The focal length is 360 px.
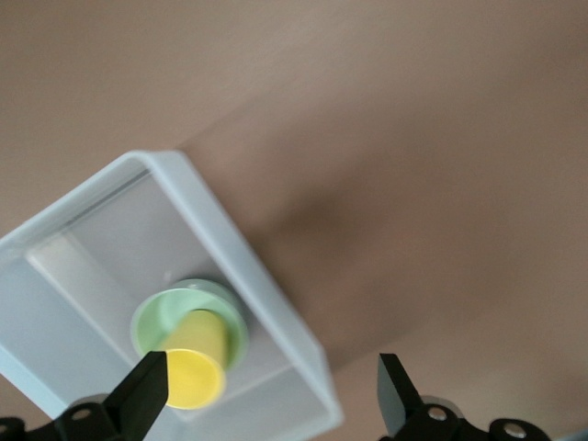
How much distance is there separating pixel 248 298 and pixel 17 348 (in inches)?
11.59

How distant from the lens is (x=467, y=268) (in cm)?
42.4

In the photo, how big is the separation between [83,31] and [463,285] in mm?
488

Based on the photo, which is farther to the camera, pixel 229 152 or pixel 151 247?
pixel 151 247

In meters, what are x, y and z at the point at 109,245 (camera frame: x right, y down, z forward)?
(-0.214, 0.024, 0.405)

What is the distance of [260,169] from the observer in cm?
37.9

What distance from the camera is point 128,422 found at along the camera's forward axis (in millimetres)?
116

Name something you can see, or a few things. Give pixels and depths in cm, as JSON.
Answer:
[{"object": "small yellow tapered cup", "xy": [196, 363], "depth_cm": 34.7}, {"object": "pale teal-green bowl", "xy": [156, 317], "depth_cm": 42.1}]

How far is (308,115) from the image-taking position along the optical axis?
0.36 metres

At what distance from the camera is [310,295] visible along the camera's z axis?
0.43 m

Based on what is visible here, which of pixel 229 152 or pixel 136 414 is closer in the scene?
pixel 136 414

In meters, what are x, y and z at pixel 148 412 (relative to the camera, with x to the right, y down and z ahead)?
(-0.055, 0.070, 0.131)

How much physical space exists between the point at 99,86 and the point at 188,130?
0.309ft

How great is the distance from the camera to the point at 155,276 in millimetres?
420

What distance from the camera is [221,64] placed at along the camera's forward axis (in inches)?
13.52

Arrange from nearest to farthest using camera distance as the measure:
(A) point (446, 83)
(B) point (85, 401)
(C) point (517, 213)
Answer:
(B) point (85, 401), (A) point (446, 83), (C) point (517, 213)

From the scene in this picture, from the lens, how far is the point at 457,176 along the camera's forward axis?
385mm

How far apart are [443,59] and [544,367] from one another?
42.7cm
